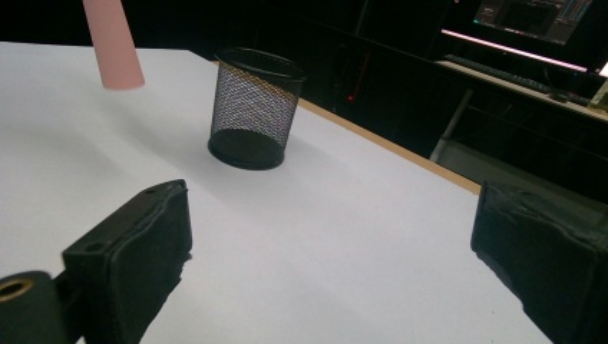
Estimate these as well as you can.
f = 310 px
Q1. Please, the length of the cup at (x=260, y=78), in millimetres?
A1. 126 mm

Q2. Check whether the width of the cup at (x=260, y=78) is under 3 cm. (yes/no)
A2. no

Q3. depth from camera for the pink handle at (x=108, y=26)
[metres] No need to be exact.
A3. 0.23 m

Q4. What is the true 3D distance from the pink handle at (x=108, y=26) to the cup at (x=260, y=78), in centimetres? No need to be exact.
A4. 12 cm

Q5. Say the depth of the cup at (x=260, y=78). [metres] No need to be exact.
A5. 0.27 m

